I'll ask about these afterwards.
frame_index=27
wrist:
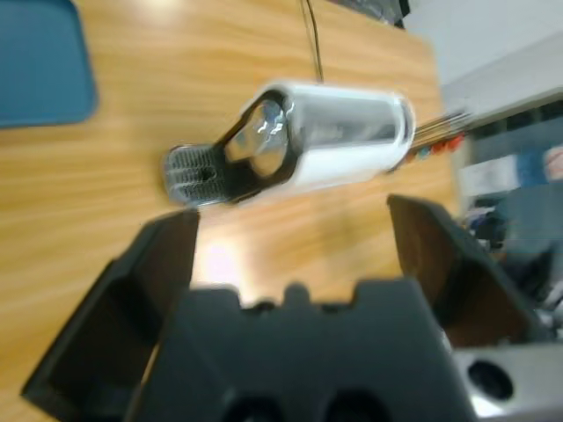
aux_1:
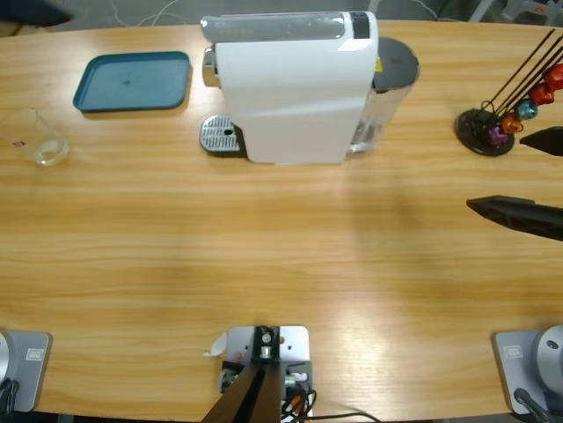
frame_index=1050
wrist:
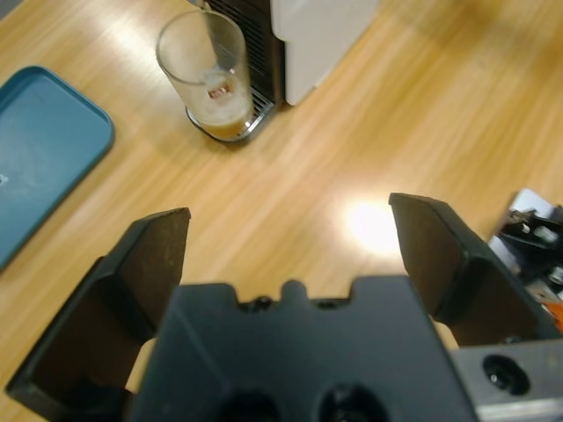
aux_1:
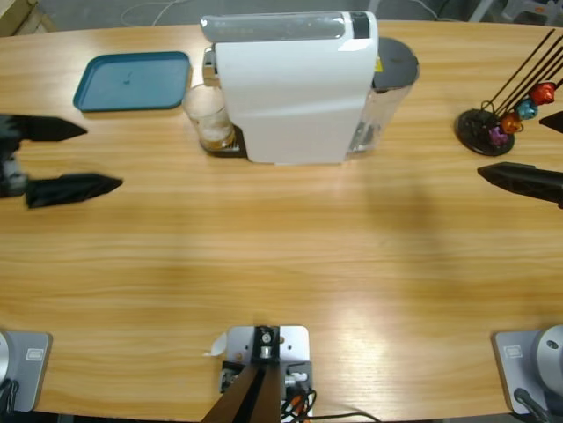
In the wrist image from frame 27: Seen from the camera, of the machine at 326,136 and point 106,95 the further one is point 106,95.
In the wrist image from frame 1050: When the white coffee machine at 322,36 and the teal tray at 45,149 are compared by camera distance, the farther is the teal tray.
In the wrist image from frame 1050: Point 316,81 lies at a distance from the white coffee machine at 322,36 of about 6 centimetres.
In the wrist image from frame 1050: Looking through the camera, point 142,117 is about 32 centimetres away.
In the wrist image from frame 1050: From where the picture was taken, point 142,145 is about 31 centimetres away.
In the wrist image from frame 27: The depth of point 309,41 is 54 centimetres.
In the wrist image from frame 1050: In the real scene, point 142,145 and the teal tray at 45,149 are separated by 12 centimetres, point to point.
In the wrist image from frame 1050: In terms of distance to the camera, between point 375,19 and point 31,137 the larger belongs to point 375,19.
